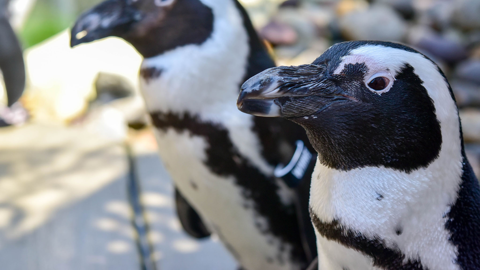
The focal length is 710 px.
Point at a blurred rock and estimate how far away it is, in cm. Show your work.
Location: (373, 24)
Opposite edges: (339, 24), (406, 25)
Apparent size = √((406 − 339)² + (25 − 24)²) = 67 px
Physical size ≈ 9.0 cm
Distance = focal length × physical size ÷ apparent size = 710 × 9.0 ÷ 67 = 95.4 cm
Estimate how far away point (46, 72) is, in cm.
78.2
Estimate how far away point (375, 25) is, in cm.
93.9
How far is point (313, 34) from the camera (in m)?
0.984
